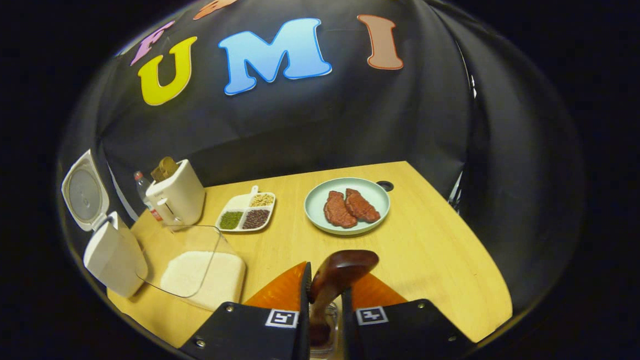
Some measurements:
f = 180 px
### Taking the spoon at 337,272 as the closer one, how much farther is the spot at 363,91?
About 41.6 cm.

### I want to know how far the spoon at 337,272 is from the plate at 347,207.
Looks like 32.1 cm.

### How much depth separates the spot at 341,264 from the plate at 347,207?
The gap is 31.7 cm.

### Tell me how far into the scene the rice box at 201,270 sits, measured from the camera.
Approximately 25.6 cm.

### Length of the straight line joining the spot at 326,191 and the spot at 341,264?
It comes to 39.5 cm.

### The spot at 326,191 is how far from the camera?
I'd estimate 46.4 cm.

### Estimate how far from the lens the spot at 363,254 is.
The spot at 363,254 sits about 7.3 cm away.

